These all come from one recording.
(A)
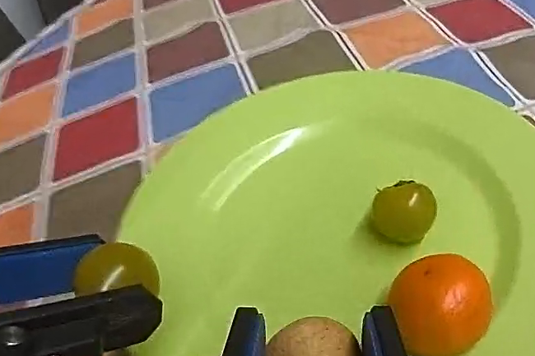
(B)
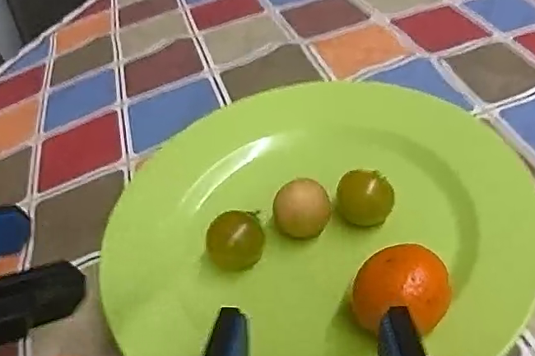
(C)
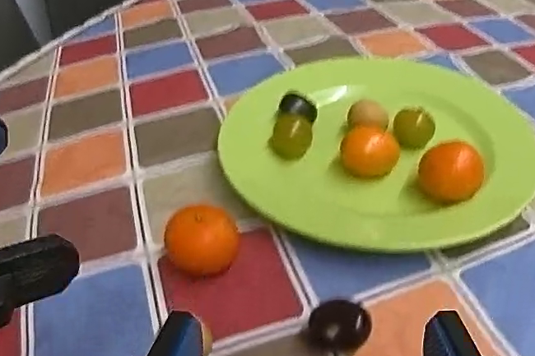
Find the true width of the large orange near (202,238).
4.1 centimetres.

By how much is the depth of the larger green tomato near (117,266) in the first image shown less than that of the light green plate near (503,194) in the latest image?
14.4 centimetres.

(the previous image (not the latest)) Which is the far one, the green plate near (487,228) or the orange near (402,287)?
The green plate.

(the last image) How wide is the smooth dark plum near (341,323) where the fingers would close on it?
2.9 centimetres.

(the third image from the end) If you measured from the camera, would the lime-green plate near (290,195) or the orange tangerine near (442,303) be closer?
The orange tangerine.

